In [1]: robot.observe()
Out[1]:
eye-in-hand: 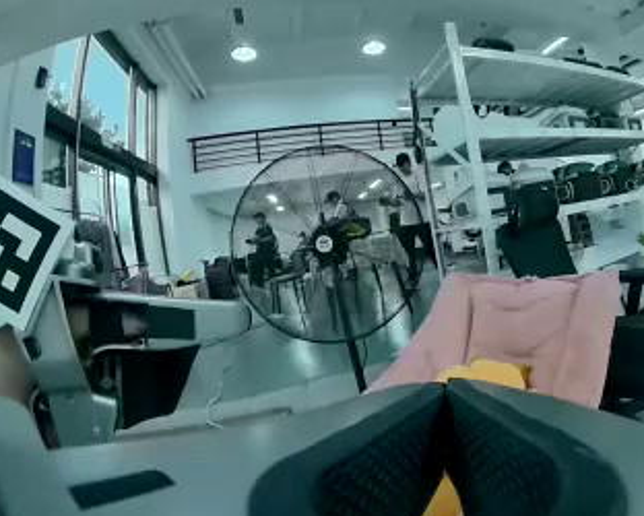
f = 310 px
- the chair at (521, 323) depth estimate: 0.8 m
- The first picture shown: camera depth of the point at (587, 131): 1.2 m
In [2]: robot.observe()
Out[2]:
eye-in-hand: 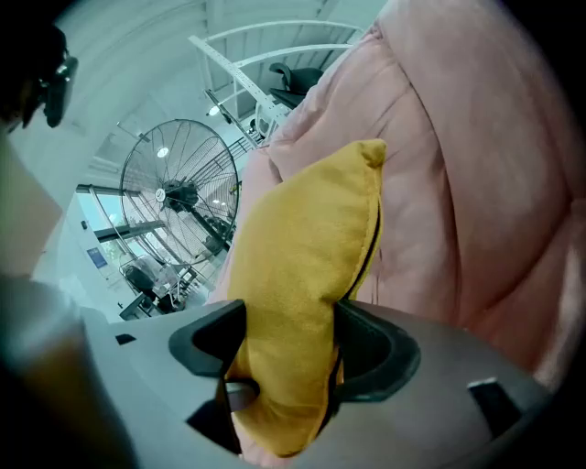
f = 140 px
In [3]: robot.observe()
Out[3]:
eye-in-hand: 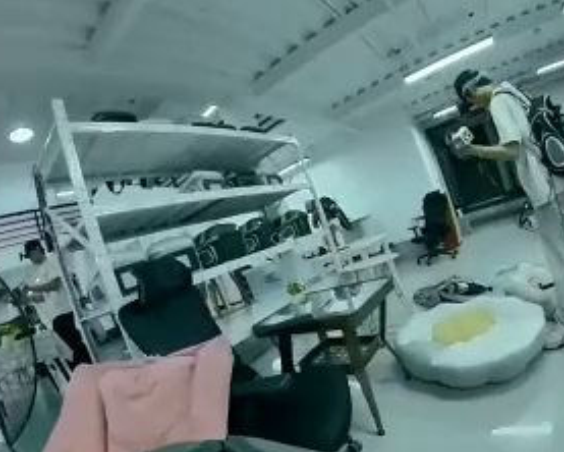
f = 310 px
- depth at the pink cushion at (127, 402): 0.7 m
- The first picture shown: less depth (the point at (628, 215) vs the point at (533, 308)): the point at (533, 308)
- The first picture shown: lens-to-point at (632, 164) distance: 1.4 m
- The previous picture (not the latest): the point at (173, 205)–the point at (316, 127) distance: 0.8 m
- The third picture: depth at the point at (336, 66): 3.9 m
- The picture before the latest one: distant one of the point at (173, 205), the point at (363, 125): the point at (173, 205)
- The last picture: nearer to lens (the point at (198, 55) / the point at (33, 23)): the point at (33, 23)
